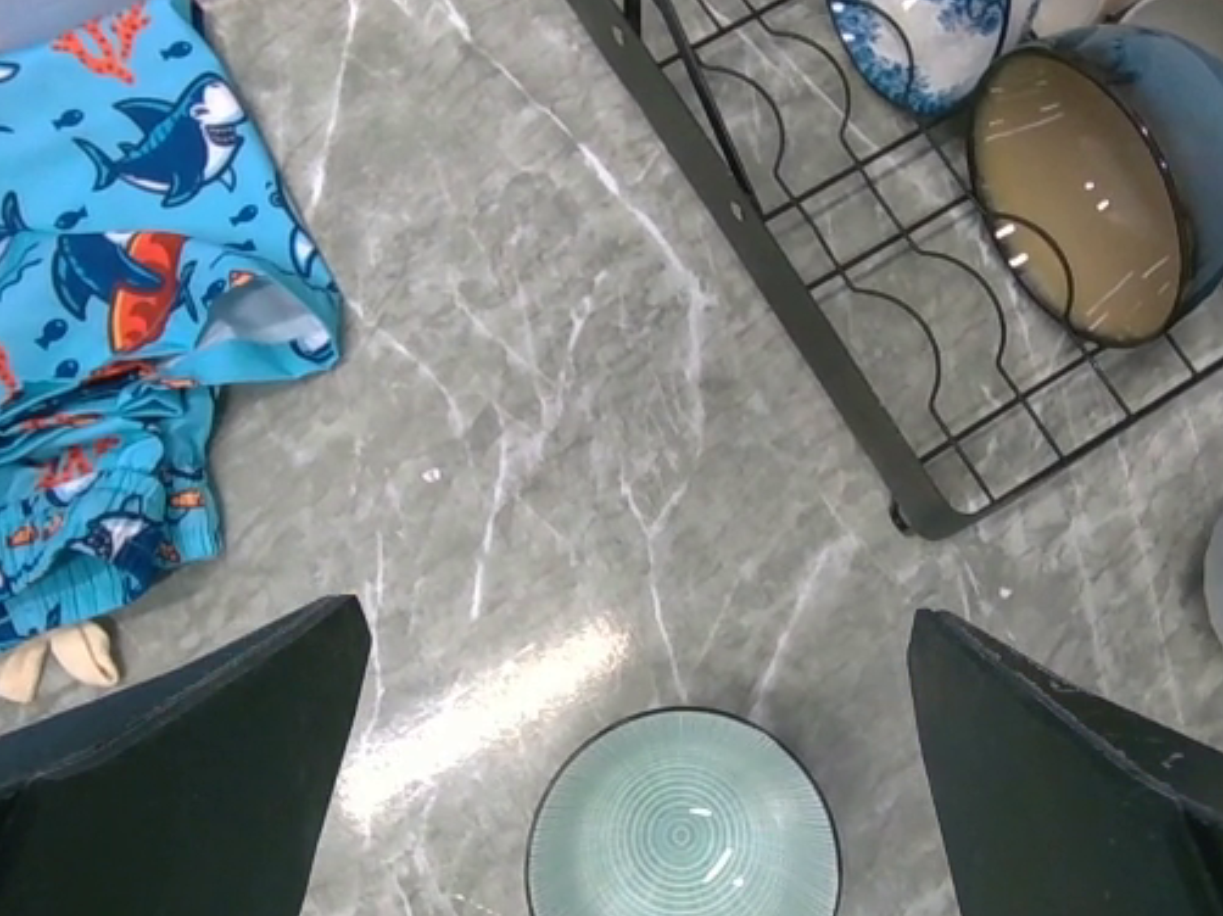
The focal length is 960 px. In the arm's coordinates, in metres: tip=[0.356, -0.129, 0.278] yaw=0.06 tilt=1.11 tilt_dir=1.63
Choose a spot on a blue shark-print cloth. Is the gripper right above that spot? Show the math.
Blue shark-print cloth: at (69, 288)
Spot straight below the gripper: (668, 694)
Error right in the picture ≈ -0.261 m
Error up in the picture ≈ 0.169 m
Picture right, in the arm's axes = (cos(yaw), sin(yaw)) = (cos(0.06), sin(0.06)) = (0.998, 0.060)
Picture up, in the arm's axes = (-sin(yaw), cos(yaw)) = (-0.060, 0.998)
Move = error right * picture right + error up * picture up = -0.261 * (0.998, 0.060) + 0.169 * (-0.060, 0.998) = (-0.271, 0.153) m
Goal = tip + move = (0.356, -0.129) + (-0.271, 0.153) = (0.085, 0.024) m
Distance to move = sqrt((-0.271)^2 + 0.153^2) = 0.311 m
Lined up (within 0.02 m)? 0.311 >= 0.02, so no
